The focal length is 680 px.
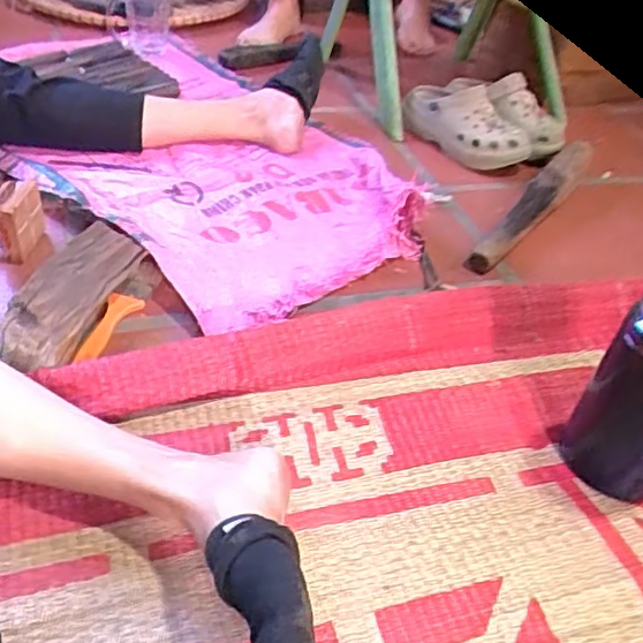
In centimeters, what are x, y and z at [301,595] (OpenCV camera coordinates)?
(-1.2, 15.7, 38.8)

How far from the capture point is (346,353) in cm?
66.4

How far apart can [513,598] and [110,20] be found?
1167 millimetres

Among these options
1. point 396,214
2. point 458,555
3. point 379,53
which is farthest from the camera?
point 379,53

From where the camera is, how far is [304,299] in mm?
751

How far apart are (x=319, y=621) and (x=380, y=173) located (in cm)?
58.3

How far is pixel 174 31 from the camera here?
1252 mm

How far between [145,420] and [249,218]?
32.4cm

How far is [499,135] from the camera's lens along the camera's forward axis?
3.212 ft

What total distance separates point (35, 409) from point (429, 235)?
1.705 feet

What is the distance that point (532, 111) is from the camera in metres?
1.04

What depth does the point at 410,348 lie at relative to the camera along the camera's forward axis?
2.257 ft

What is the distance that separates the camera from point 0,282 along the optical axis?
0.74 metres

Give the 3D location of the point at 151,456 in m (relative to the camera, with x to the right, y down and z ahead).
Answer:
(-0.130, 0.104, 0.518)

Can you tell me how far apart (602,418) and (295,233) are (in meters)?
0.42

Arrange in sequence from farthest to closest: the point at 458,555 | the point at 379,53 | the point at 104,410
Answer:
the point at 379,53 → the point at 104,410 → the point at 458,555

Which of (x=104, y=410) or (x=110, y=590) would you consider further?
(x=104, y=410)

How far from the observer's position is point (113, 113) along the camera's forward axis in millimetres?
932

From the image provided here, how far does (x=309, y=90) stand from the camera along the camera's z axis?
1.00m

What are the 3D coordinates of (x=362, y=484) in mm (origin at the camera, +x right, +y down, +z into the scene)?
(35, 140, 581)

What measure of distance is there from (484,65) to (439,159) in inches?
18.64

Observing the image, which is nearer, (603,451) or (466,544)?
(466,544)

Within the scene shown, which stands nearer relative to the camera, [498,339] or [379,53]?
[498,339]
